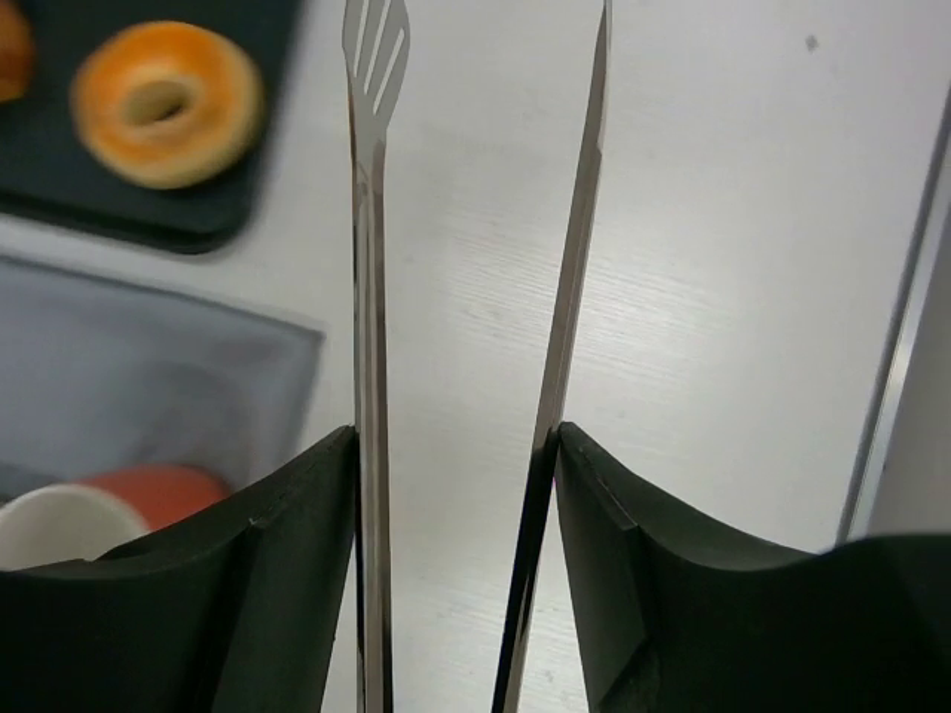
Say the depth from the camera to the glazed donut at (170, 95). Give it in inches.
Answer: The camera is 12.6 in from the glazed donut at (170, 95).
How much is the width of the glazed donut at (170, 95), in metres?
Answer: 0.094 m
